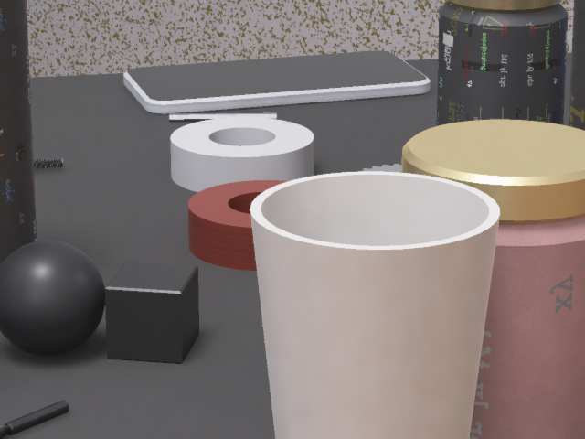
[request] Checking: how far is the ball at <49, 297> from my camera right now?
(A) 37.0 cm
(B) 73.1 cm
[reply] (B)
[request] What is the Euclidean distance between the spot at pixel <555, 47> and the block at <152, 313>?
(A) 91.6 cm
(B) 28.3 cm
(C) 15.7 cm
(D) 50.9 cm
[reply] (B)
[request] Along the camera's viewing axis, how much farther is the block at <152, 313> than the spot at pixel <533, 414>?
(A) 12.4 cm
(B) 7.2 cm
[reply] (A)
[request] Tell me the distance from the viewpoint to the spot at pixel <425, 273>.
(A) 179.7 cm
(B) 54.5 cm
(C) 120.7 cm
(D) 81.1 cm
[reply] (B)
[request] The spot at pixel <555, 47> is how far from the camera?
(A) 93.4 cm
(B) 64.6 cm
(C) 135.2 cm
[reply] (A)
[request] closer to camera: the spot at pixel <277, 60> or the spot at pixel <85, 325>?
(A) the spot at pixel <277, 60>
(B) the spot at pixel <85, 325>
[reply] (B)
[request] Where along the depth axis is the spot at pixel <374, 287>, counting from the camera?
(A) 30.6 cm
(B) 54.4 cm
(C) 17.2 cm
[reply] (B)
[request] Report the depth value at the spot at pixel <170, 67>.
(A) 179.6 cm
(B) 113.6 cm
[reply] (B)
